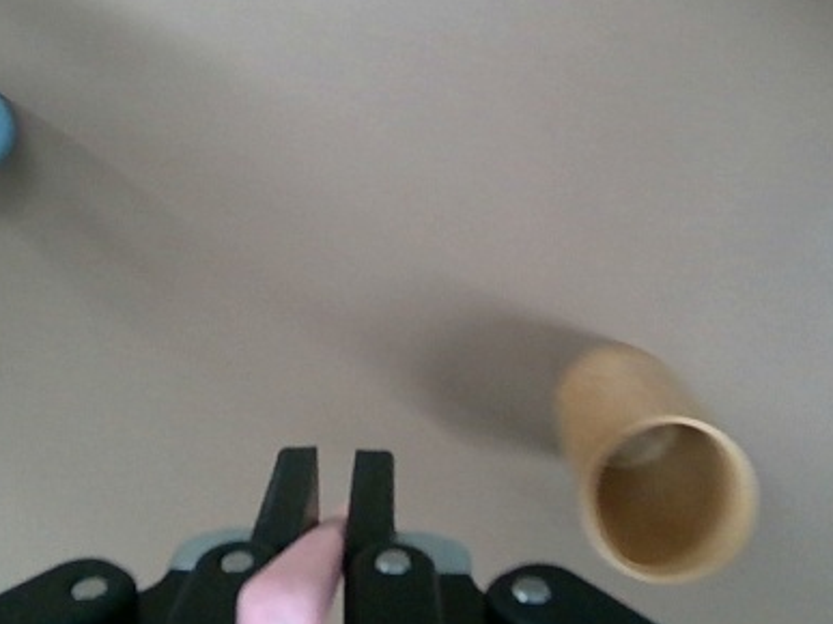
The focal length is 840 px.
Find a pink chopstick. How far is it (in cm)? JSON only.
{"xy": [287, 599], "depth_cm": 10.8}
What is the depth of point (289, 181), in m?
0.523
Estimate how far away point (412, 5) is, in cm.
50.5
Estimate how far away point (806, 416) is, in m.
0.510
